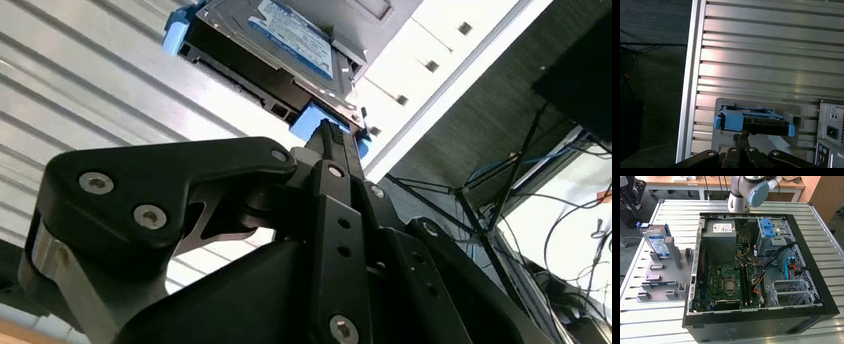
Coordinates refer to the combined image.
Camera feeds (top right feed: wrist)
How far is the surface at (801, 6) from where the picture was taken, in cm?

That's 36.6 cm.

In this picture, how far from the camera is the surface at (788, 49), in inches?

Somewhere near 14.3 in.

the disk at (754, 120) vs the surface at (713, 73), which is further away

Probably the surface at (713, 73).

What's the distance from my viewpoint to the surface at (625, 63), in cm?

Maybe 117.0 cm.

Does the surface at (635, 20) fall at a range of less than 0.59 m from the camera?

No

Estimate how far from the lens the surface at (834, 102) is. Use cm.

The camera is 30.5 cm from the surface at (834, 102).

